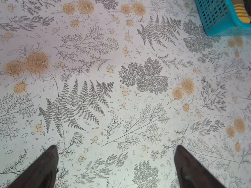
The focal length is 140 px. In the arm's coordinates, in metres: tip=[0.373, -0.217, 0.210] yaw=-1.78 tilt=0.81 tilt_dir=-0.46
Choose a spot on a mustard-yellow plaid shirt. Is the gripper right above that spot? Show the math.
Mustard-yellow plaid shirt: at (236, 0)
Going straight down, the gripper lands at: (90, 133)
Offset right in the picture ≈ 0.323 m
Offset up in the picture ≈ 0.278 m
Picture right, in the arm's axes = (cos(yaw), sin(yaw)) = (cos(-1.78), sin(-1.78)) = (-0.208, -0.978)
Picture up, in the arm's axes = (-sin(yaw), cos(yaw)) = (0.978, -0.208)
Move = offset right · picture right + offset up · picture up = 0.323 · (-0.208, -0.978) + 0.278 · (0.978, -0.208) = (0.205, -0.374) m
New position = tip + move = (0.373, -0.217) + (0.205, -0.374) = (0.578, -0.591) m
Length of the move = √(0.205² + (-0.374)²) = 0.426 m
Lined up (within 0.02 m)? 0.426 ≥ 0.02, so no
